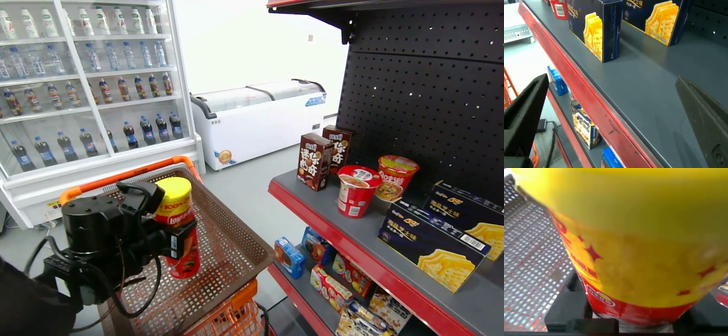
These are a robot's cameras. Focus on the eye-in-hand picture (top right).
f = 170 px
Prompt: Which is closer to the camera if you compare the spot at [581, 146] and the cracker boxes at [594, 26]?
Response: the cracker boxes at [594, 26]

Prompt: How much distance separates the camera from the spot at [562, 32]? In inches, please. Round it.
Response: 14 in

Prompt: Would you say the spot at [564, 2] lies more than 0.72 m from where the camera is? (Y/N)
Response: N

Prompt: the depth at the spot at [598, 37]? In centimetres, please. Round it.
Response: 28 cm

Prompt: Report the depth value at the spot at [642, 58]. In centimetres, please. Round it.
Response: 31 cm

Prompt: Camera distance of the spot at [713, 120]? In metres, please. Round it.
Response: 0.09 m

